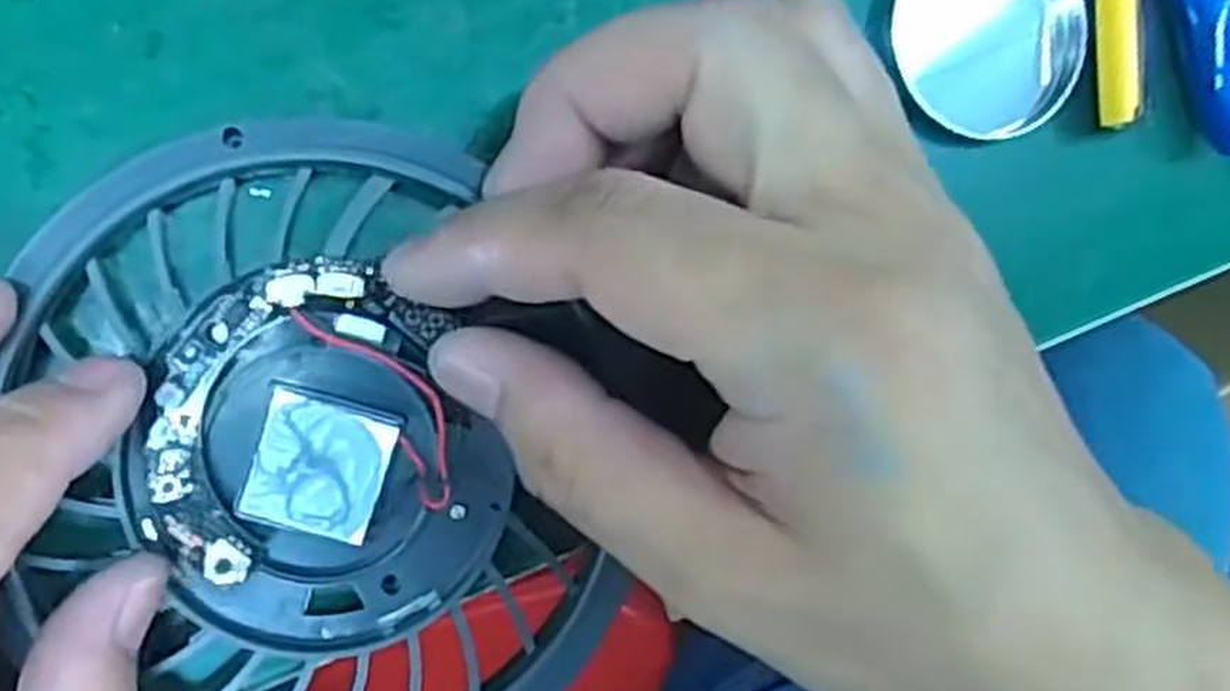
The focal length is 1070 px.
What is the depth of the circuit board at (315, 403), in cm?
21.3
